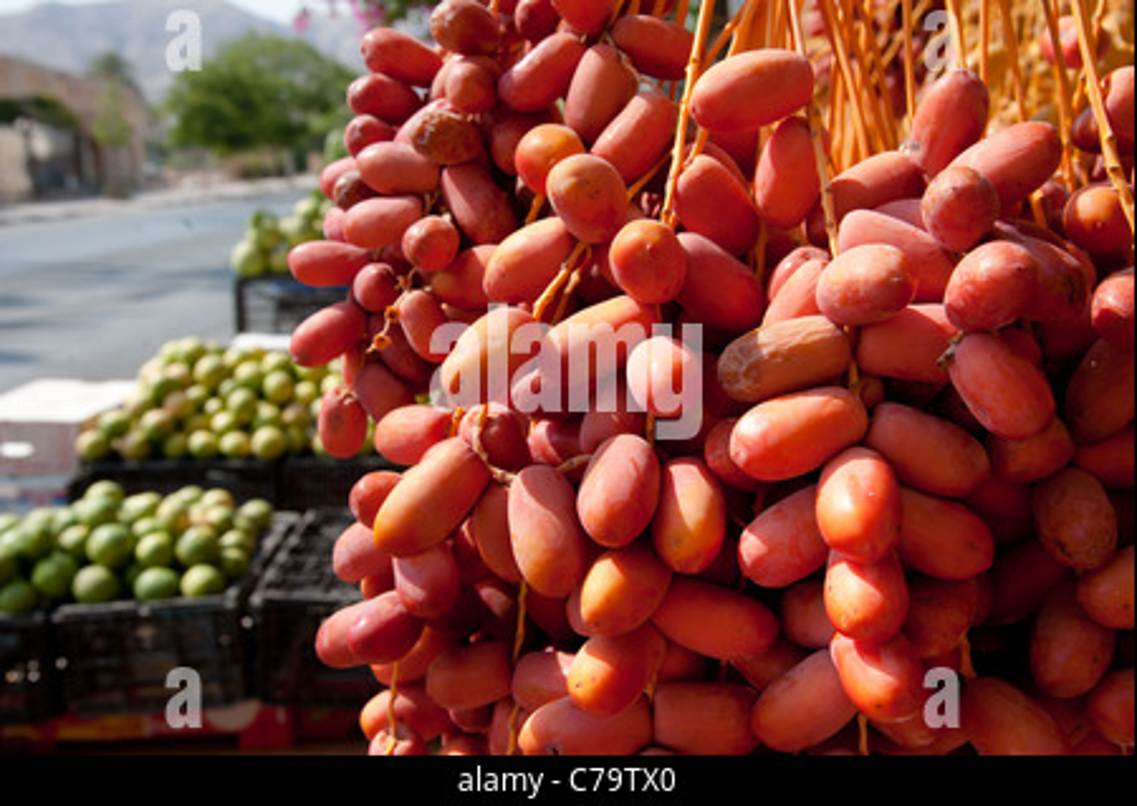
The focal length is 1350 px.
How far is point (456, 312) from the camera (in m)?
1.823
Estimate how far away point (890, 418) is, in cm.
176.5
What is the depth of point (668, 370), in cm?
176.7
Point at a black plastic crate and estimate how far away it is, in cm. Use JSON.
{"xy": [160, 645], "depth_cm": 218.0}
